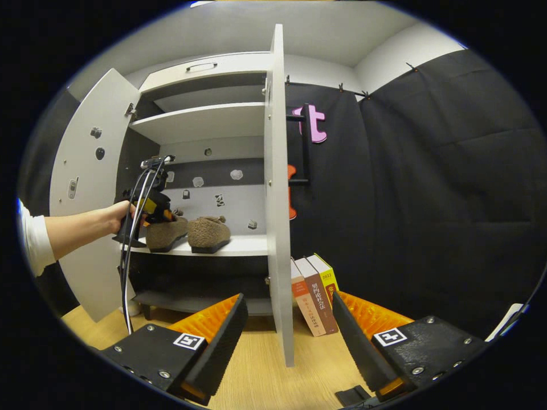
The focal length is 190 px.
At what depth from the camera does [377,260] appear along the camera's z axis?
84.4 cm

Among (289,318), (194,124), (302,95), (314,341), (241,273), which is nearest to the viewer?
(289,318)

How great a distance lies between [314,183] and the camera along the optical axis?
86.4cm

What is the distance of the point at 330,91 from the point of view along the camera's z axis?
3.040 ft

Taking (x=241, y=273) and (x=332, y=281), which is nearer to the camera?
(x=332, y=281)

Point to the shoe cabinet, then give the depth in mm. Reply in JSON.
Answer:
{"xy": [205, 122], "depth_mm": 559}

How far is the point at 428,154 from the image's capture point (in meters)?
0.575

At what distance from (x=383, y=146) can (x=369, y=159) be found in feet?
0.399

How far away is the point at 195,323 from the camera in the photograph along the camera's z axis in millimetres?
89

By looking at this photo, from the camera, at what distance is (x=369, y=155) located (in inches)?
35.11

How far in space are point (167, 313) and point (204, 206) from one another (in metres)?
0.529

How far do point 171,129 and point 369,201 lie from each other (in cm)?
99.7

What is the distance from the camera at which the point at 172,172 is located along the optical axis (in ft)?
2.309

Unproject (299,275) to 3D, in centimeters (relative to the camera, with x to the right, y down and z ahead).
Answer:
(7.0, 22.1, 46.6)

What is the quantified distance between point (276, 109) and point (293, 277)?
43.7 cm

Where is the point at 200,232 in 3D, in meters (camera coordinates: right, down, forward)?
(-0.167, 0.069, 0.389)

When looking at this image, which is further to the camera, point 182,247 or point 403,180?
point 403,180

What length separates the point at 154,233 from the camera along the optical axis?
1.248 feet
